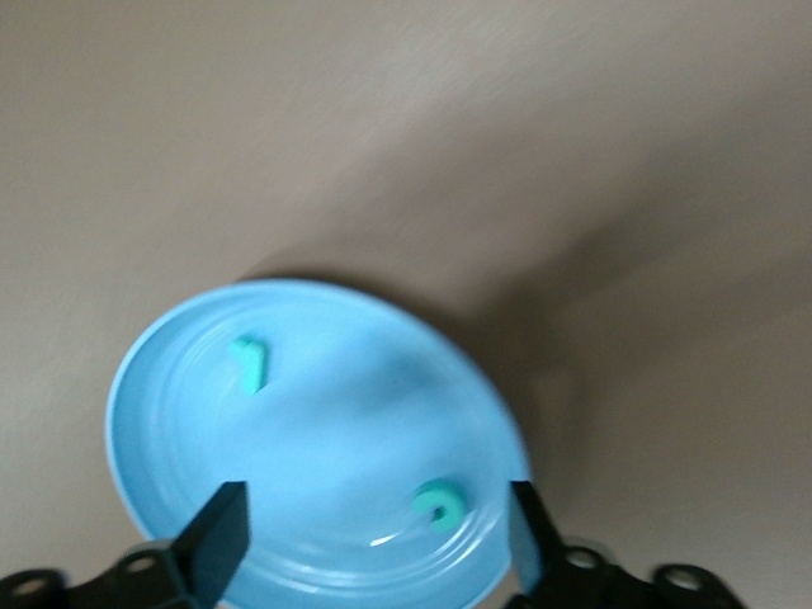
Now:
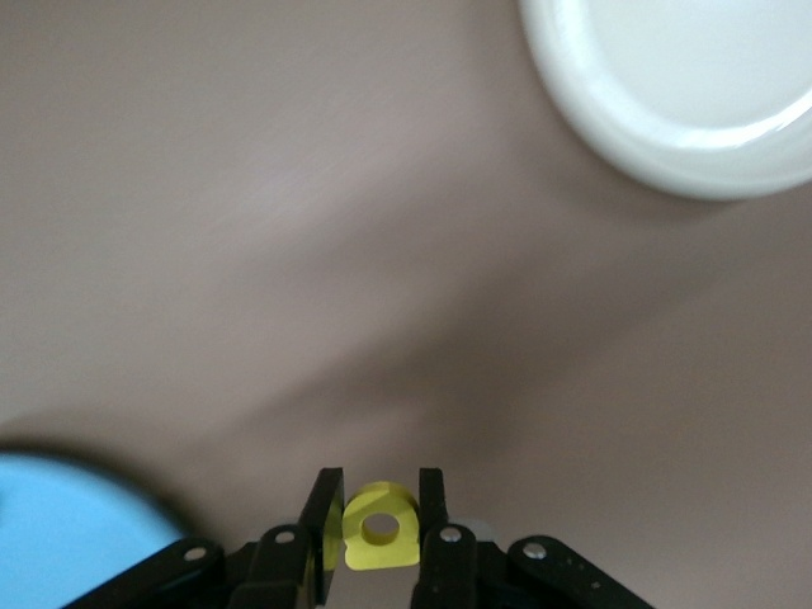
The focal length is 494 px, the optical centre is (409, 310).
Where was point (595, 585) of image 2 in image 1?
on the gripper
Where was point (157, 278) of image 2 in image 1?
[442, 41]
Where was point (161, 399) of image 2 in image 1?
[443, 215]
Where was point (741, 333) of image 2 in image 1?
out of view
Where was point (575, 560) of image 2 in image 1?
on the gripper
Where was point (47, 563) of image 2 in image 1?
[315, 424]
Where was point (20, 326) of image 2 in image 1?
[275, 130]
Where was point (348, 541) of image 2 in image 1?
moved
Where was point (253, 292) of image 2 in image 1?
[573, 46]
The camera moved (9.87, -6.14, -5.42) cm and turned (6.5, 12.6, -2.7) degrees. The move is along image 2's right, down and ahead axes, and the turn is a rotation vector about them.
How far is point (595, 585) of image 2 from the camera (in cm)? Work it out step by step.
In image 1: it moves with the camera, so can't triangulate
Estimated depth ~ 9.7 cm
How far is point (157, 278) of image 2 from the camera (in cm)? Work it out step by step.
In image 1: (442, 41)
Lens distortion: small
With the camera's turn undone = (442, 41) rotated by (-6.5, -12.6, 2.7) degrees = (345, 108)
Parallax in x = 345 - 157 = 188 px
Pixels from centre = 345 - 409 = -64 px
Depth = (focal length * move right - pixels from centre * move ahead) / parallax = (494 * 9.87 - (-64) * (-5.42)) / 188 = (4875.78 - 346.88) / 188 = 4528.9 / 188 = 24.1 cm
